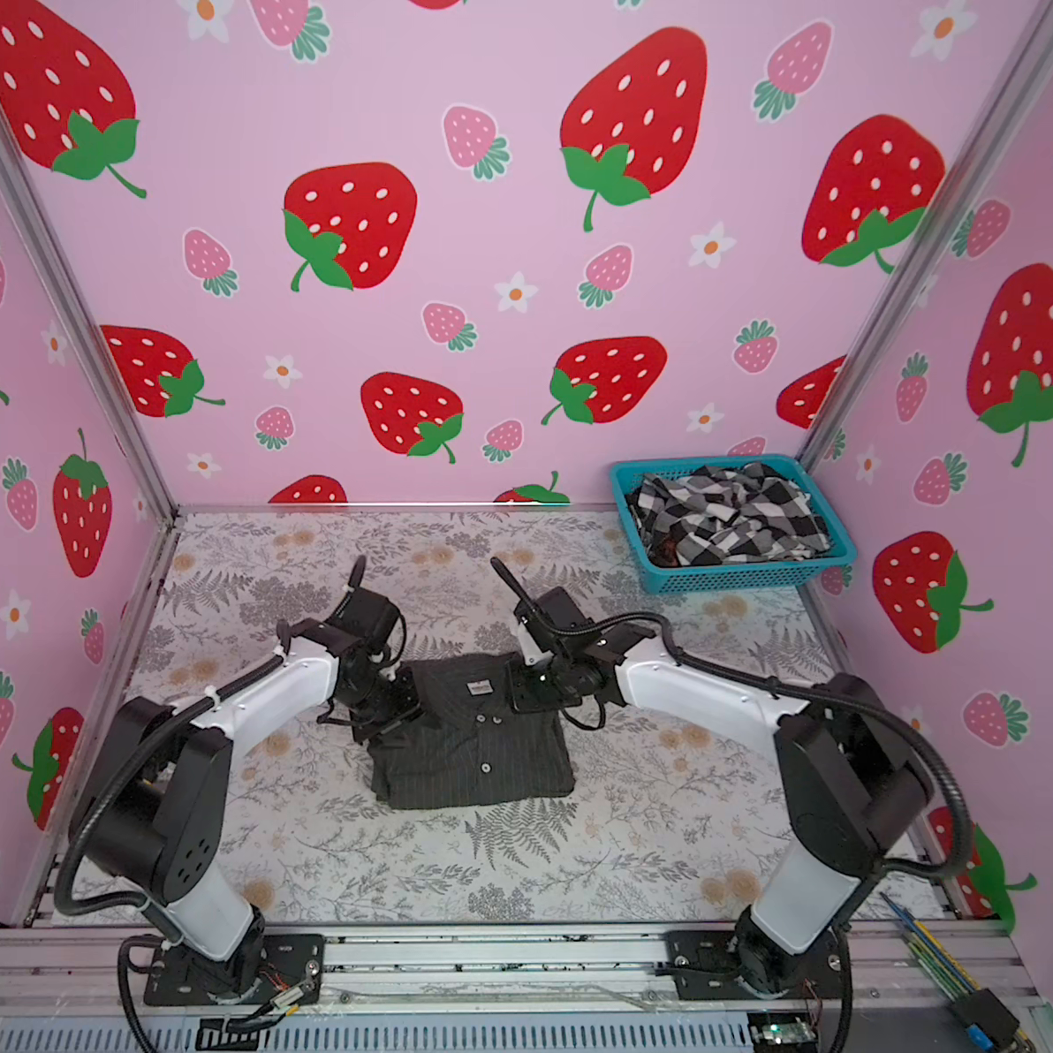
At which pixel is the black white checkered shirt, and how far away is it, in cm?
(689, 518), 107.9 cm
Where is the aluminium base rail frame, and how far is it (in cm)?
(41, 993), 74.0 cm
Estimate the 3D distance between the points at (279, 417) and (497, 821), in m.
0.75
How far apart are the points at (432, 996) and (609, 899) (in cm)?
24.2
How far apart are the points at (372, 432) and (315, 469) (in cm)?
13.6
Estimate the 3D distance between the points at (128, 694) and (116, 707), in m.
0.03
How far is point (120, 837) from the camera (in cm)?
46.6
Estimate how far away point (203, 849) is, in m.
0.48
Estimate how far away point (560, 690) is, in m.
0.77
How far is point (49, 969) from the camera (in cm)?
76.6
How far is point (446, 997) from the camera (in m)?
0.74
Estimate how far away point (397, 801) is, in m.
0.85
